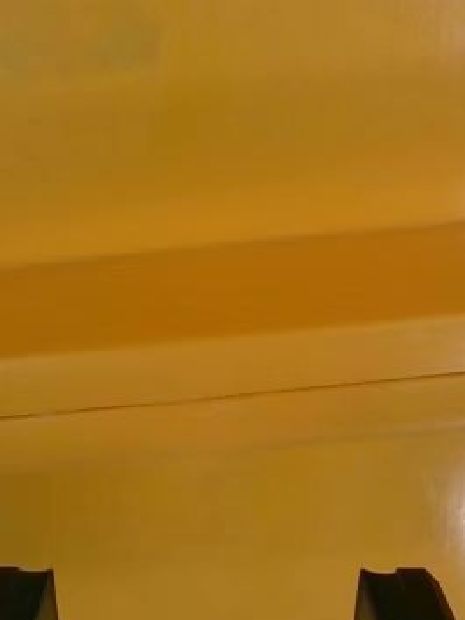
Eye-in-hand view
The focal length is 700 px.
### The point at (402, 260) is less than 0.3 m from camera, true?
Yes.

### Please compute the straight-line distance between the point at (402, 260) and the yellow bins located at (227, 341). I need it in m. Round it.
0.06 m.

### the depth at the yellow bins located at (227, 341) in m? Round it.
0.17 m.

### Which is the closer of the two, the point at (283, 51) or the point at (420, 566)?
The point at (283, 51).

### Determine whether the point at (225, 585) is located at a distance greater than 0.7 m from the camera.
No.

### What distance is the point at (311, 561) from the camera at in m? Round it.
0.27 m.

